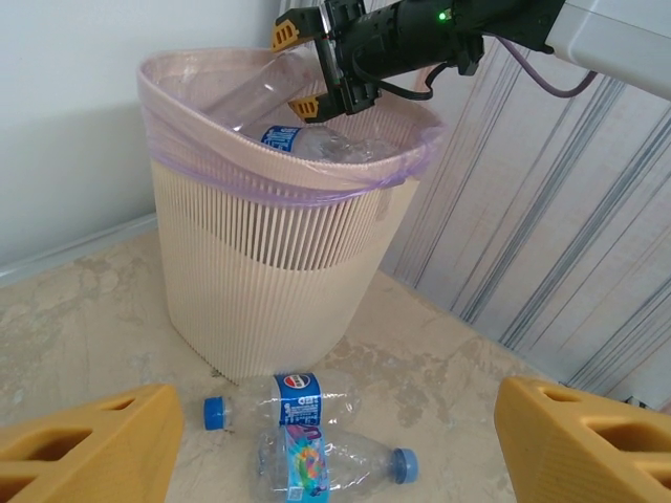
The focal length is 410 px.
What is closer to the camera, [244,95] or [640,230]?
[244,95]

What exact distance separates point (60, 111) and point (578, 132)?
671 millimetres

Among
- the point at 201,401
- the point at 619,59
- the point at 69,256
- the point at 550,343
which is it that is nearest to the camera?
the point at 619,59

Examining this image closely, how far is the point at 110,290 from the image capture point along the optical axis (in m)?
0.526

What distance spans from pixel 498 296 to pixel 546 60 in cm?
34.8

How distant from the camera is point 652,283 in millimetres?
524

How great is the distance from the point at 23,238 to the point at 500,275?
0.716m

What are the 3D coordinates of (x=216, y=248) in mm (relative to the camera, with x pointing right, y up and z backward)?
(-99, 0, -354)

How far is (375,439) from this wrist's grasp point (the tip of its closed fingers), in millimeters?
400

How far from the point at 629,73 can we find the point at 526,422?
0.251m

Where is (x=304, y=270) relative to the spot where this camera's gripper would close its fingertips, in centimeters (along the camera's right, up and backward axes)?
(-2.3, 1.6, -24.8)

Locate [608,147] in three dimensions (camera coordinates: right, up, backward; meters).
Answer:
(0.343, 0.126, -0.499)

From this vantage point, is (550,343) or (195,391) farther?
(550,343)

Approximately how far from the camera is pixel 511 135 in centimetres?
56.1

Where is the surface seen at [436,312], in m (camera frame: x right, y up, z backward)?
(0.165, -0.100, -0.640)

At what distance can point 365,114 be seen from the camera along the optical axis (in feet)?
1.518

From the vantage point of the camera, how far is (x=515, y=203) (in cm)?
59.1

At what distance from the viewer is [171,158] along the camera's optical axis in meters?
0.332

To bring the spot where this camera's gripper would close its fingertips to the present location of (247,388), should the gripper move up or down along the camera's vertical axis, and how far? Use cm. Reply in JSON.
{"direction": "down", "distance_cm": 10.8}

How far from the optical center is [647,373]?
568 mm

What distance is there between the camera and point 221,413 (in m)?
0.394

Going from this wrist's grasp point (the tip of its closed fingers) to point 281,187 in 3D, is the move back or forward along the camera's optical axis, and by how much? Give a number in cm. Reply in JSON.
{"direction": "forward", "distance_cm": 18.8}

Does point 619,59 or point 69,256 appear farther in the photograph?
point 69,256

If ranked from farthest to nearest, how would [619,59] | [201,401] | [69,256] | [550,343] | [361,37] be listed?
[550,343] → [69,256] → [201,401] → [361,37] → [619,59]

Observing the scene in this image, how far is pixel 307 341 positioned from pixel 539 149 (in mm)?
400

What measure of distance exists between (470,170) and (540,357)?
32.4 centimetres

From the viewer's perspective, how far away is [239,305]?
1.246 feet
